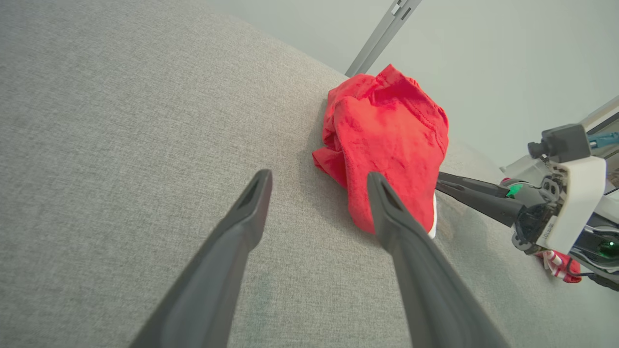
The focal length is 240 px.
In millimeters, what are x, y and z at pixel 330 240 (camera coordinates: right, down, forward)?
(18, 60, 192)

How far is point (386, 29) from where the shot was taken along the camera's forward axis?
65.3cm

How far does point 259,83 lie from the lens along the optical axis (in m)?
0.261

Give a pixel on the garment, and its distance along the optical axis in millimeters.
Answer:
[387, 139], 191 millimeters

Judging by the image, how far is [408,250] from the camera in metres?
0.069

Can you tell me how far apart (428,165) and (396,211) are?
0.456ft

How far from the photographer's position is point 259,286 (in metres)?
0.151

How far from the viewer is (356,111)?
7.42 inches

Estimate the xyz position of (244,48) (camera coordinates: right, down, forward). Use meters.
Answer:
(-0.082, -0.151, 0.297)

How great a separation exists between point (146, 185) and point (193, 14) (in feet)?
0.841

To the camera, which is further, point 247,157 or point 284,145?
point 284,145

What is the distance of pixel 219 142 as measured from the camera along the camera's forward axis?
7.48 inches

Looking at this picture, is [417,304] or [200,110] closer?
[417,304]

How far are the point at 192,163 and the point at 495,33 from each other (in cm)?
89.7

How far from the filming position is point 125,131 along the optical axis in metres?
0.158

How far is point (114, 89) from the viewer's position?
17.1 cm

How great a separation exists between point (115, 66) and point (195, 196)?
130mm

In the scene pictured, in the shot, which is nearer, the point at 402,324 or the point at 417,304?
the point at 417,304
